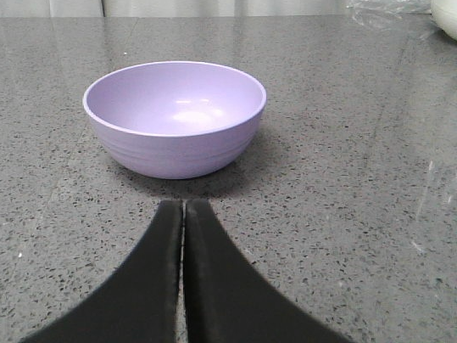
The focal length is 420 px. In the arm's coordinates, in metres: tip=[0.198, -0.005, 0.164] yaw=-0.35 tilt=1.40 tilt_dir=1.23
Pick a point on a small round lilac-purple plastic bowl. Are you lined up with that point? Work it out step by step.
Small round lilac-purple plastic bowl: at (175, 118)
Going straight down, the gripper lands: below the picture
Offset right in the picture ≈ -0.007 m
Offset up in the picture ≈ 0.230 m
Picture right, in the arm's axes = (cos(yaw), sin(yaw)) = (cos(-0.35), sin(-0.35)) = (0.939, -0.343)
Picture up, in the arm's axes = (-sin(yaw), cos(yaw)) = (0.343, 0.939)
Move = offset right × picture right + offset up × picture up = -0.007 × (0.939, -0.343) + 0.230 × (0.343, 0.939) = (0.072, 0.218) m
Target = tip + move = (0.198, -0.005) + (0.072, 0.218) = (0.270, 0.213) m
Distance to move = √(0.072² + 0.218²) = 0.230 m
Lined up (within 0.02 m)? 0.230 ≥ 0.02, so no
